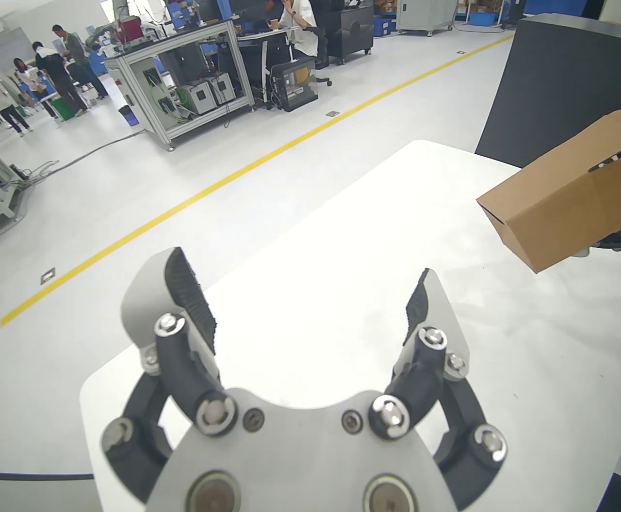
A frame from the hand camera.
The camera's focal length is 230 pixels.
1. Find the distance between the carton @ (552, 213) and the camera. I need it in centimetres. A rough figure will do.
Approx. 21 cm.
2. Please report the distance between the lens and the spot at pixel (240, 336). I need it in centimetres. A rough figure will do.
Approx. 39 cm.
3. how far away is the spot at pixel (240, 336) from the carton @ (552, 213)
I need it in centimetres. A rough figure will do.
Approx. 43 cm.
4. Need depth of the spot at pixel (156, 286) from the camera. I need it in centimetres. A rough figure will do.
Approx. 8 cm.
